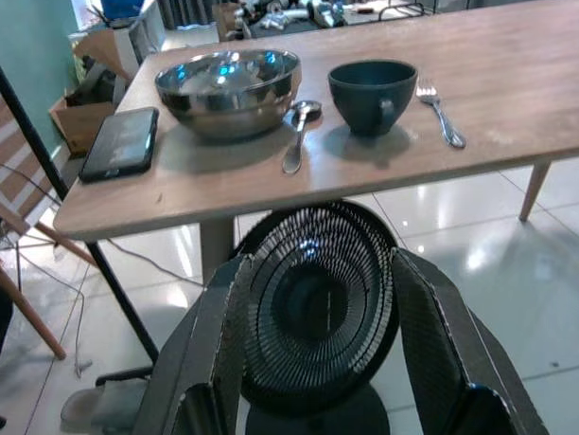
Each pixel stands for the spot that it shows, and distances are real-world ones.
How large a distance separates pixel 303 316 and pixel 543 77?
19.15 inches

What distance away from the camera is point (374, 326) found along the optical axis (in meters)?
0.620

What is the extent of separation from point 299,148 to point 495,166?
20.2 cm

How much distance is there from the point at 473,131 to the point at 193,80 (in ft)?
1.134

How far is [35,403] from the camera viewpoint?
1.007 metres

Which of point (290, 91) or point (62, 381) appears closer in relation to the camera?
point (290, 91)

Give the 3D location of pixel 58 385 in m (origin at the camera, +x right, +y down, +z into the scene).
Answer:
(-0.630, 0.456, 1.049)

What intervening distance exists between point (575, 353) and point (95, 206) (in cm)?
108.4

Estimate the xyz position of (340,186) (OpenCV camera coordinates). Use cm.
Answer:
(4.8, -3.0, 36.9)

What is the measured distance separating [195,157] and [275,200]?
0.432ft

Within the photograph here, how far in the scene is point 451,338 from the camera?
0.238 ft

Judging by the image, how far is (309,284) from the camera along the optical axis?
588 millimetres

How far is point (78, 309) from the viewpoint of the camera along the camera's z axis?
4.173 feet

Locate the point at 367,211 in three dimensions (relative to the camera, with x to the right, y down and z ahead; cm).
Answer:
(12.2, -0.9, 60.2)

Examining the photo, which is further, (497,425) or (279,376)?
(279,376)

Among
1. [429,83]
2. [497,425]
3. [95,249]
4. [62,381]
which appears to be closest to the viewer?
[497,425]

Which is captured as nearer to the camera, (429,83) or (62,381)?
(429,83)

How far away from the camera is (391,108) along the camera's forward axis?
1.341 ft

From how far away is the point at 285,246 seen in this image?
577 millimetres

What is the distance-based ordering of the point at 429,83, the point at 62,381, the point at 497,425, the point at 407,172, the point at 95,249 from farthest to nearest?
the point at 62,381, the point at 95,249, the point at 429,83, the point at 407,172, the point at 497,425

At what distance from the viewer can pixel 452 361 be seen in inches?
2.75

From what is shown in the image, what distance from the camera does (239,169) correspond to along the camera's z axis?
1.352 feet

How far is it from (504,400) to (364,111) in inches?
15.10
